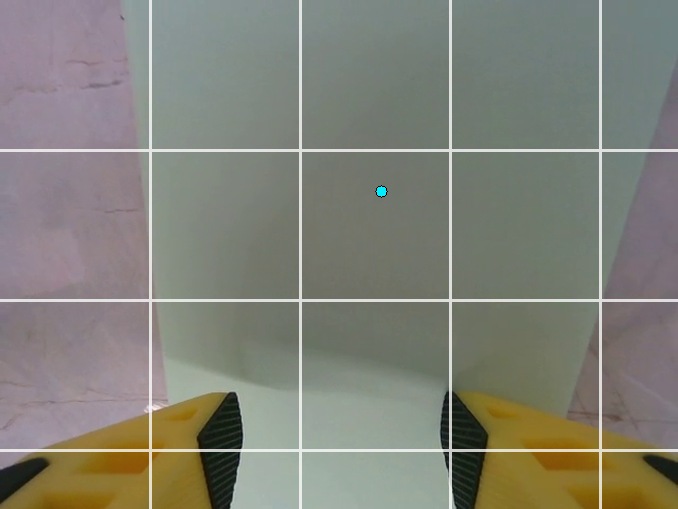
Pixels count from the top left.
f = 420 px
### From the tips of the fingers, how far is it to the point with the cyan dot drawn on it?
50 millimetres

